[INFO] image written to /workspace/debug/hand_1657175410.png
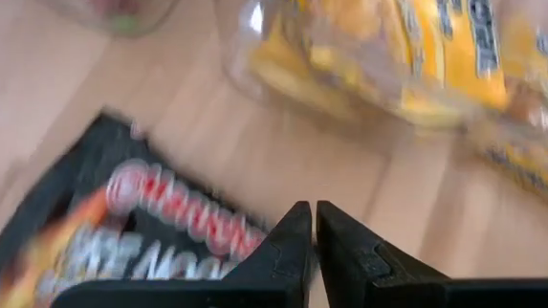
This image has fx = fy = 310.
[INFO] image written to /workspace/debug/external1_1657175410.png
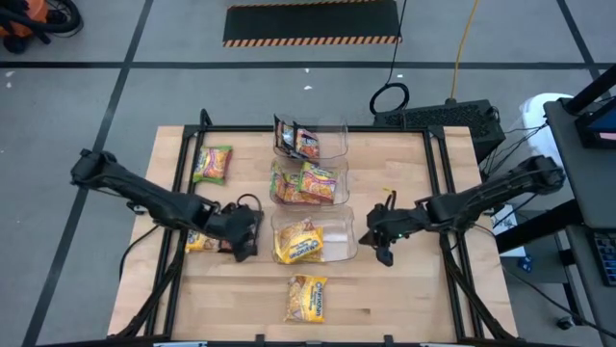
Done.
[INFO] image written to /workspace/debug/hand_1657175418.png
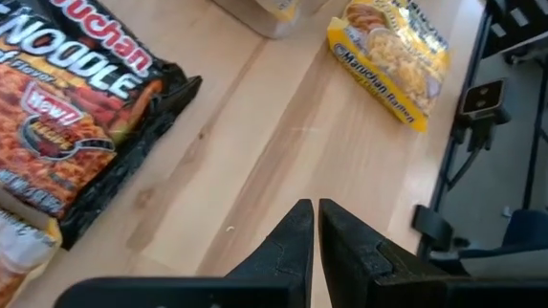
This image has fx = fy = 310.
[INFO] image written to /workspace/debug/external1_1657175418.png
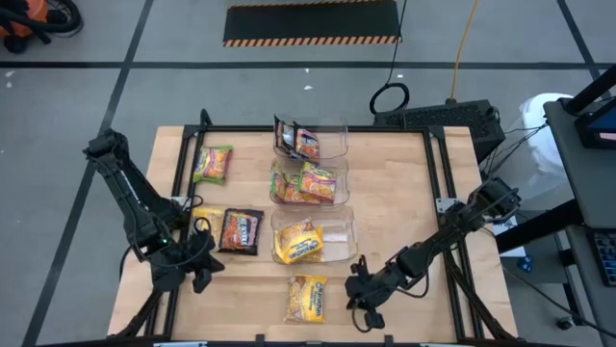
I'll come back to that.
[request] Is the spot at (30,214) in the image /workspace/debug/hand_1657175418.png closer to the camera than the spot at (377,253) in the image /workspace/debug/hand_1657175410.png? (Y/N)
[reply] N
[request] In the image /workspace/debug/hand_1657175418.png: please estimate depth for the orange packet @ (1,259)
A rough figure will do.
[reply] 14 cm
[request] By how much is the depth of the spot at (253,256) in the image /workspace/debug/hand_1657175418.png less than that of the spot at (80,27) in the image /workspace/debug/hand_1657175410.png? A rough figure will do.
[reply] 12 cm
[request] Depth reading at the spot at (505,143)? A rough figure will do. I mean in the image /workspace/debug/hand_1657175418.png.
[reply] 182 cm
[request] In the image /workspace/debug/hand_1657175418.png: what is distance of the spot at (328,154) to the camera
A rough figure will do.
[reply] 27 cm
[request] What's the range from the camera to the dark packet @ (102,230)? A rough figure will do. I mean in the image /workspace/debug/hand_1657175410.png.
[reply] 14 cm
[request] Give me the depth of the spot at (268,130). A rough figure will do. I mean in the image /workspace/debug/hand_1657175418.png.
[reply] 24 cm
